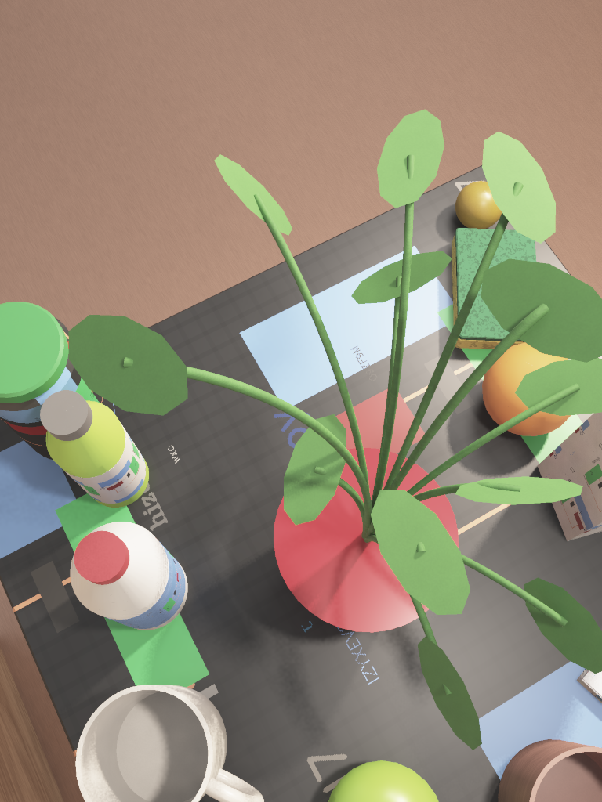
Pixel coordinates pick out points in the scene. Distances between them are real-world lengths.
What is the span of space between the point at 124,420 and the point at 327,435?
1.250 ft

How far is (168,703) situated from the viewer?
0.594 meters

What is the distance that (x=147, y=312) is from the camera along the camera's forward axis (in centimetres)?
162.7

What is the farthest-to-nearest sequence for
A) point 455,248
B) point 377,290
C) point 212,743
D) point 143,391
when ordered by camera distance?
point 455,248, point 212,743, point 377,290, point 143,391

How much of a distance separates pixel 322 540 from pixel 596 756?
0.254 metres

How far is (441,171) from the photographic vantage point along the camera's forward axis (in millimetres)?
1747

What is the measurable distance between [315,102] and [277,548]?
1497 millimetres

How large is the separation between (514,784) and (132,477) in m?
0.347

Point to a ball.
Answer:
(476, 206)

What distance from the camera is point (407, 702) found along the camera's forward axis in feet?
1.965

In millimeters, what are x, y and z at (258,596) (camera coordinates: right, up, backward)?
(-33, -153, -625)

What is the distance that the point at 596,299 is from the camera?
0.912ft

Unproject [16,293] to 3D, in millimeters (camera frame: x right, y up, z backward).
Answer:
(-584, 221, -1640)

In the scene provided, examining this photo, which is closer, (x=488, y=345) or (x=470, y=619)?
(x=470, y=619)

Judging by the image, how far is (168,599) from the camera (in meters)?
0.556

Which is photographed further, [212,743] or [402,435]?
[402,435]

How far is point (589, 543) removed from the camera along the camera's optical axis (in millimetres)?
640

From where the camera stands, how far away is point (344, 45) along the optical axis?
1865 mm
